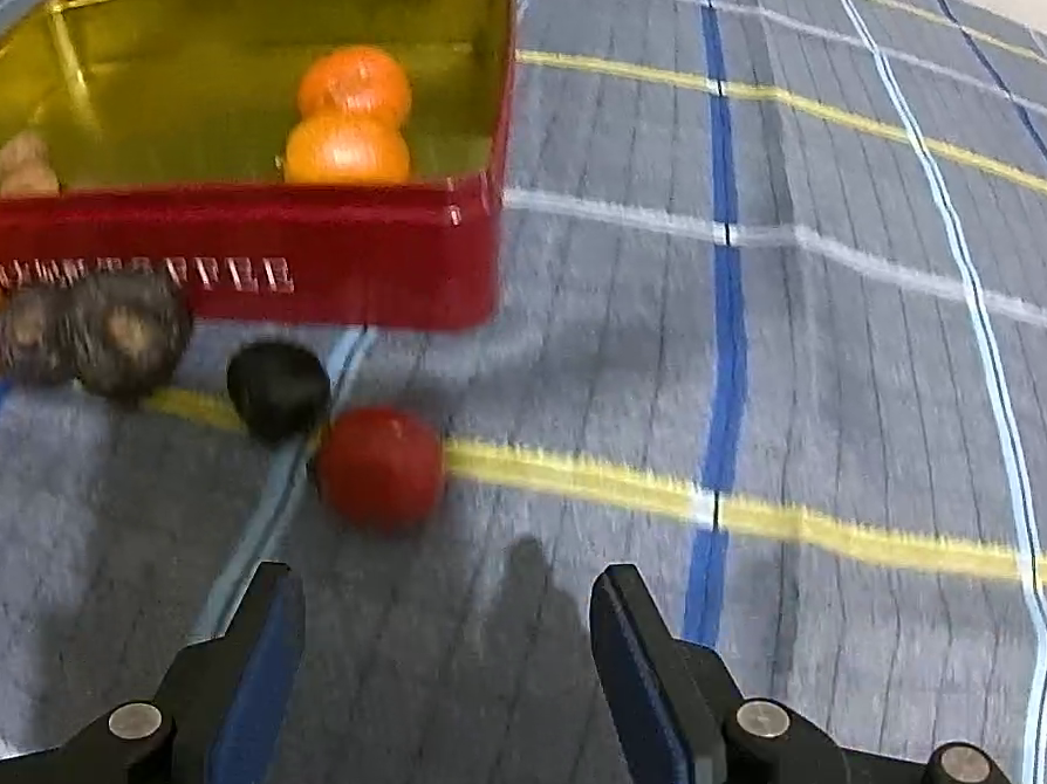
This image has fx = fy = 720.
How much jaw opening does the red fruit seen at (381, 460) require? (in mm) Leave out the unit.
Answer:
29
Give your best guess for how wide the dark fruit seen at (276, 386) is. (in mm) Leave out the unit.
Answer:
25
